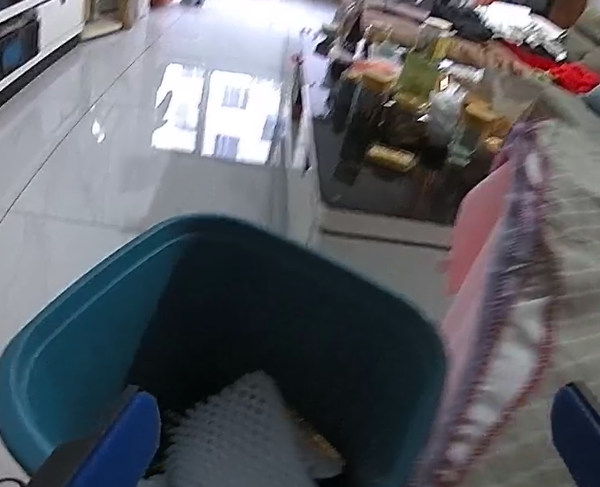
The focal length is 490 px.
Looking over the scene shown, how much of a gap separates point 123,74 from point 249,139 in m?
0.811

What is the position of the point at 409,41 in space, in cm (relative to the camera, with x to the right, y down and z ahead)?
(38.8, -74.5, 165.6)

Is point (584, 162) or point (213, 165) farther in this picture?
point (213, 165)

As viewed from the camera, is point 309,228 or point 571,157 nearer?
point 571,157

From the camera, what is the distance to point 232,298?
12.11 inches

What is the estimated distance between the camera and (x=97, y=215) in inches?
50.91

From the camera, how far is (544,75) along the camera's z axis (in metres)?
2.096

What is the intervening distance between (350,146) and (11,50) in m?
1.573

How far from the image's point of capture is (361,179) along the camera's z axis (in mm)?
917

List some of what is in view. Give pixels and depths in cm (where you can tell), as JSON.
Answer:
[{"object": "teal trash bin", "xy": [230, 326], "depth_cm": 31.3}, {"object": "cluttered coffee table", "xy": [421, 112], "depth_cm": 102.7}, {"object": "white foam net", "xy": [242, 453]}]

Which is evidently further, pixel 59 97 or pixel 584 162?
pixel 59 97

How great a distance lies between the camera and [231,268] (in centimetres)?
30.2

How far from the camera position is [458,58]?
2054mm

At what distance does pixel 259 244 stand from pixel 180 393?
12.6 centimetres

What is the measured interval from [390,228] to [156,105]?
4.571ft

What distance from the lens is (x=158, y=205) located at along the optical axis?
1.377 meters

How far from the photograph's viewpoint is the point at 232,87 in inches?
84.67

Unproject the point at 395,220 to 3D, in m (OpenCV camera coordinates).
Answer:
(0.165, -0.039, 0.836)
